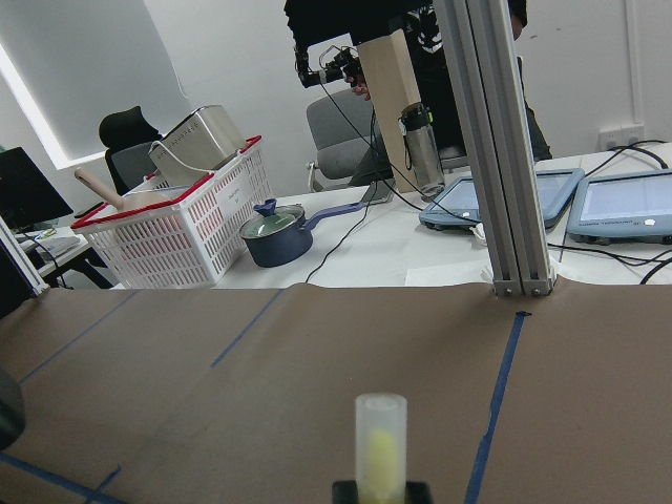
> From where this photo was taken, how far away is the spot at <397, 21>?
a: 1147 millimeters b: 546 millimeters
a
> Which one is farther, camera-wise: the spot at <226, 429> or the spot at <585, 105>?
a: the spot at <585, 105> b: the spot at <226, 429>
a
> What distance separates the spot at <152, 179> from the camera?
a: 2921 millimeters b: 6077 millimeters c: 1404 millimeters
c
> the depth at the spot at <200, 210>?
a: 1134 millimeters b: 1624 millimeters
a
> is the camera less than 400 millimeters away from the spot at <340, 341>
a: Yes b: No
b
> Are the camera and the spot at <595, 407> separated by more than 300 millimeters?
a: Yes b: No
a
